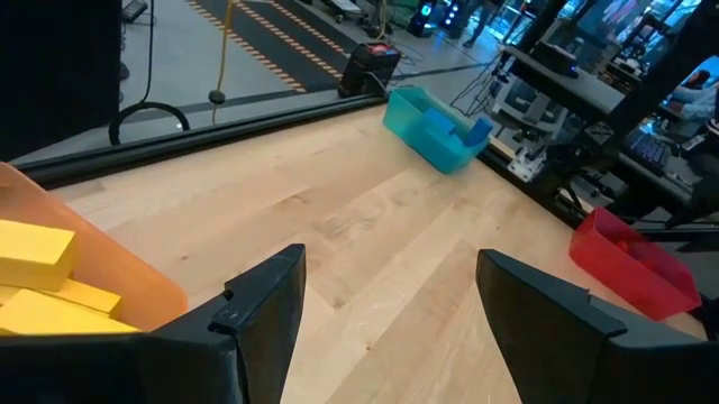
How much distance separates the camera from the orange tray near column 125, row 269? 261 mm
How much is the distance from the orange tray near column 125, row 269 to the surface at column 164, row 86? 2098 mm
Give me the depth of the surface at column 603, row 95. 1200 mm
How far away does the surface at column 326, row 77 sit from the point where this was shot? 2997 mm
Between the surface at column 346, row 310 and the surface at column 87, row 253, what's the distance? 225 mm
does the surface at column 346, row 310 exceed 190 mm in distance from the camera yes
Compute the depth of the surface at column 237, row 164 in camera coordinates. 463 mm
